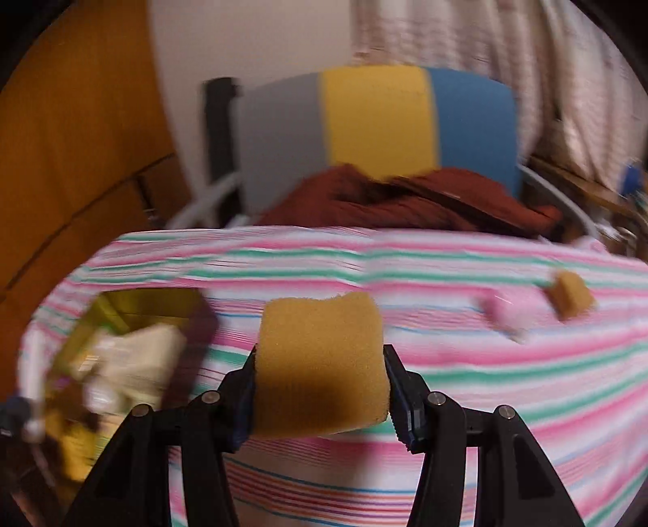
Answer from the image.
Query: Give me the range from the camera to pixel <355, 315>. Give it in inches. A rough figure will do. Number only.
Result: 4
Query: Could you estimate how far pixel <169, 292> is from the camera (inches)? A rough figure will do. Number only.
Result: 10
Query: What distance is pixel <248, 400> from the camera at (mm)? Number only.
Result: 77
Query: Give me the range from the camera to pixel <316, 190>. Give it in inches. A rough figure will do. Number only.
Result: 20
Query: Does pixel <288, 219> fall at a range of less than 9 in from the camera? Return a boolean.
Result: false
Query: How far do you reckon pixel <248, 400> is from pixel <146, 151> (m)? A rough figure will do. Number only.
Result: 1.33
